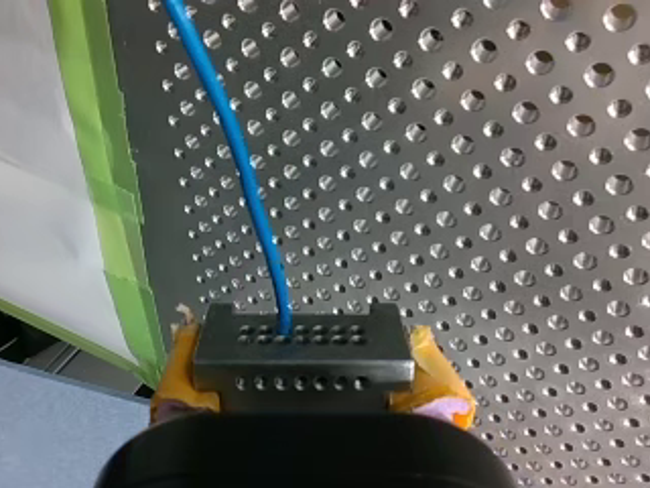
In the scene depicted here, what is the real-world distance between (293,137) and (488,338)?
0.470 ft

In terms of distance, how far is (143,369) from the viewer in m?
0.532

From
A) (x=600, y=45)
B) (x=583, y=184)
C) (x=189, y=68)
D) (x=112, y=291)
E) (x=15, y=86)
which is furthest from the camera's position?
(x=112, y=291)

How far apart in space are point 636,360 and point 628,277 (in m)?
0.048

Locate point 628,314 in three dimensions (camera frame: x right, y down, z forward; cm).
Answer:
(13.2, 3.1, 27.4)

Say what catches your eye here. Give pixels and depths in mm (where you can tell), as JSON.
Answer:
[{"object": "green tape", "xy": [110, 204], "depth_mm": 397}, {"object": "cable", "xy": [250, 173]}]

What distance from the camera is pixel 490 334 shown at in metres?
0.318

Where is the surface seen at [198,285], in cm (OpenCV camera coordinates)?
(-8.6, 2.8, 41.0)

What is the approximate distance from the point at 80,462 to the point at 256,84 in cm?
50.9

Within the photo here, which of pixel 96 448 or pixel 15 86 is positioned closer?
pixel 15 86

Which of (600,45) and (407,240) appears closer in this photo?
(600,45)

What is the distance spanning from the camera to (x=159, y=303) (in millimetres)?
449

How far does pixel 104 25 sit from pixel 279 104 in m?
0.100

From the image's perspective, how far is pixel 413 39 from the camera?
23.9 cm

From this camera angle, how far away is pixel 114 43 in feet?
1.010

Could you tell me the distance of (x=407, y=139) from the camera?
0.267 meters

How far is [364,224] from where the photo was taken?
1.029 feet

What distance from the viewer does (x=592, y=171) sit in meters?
0.241
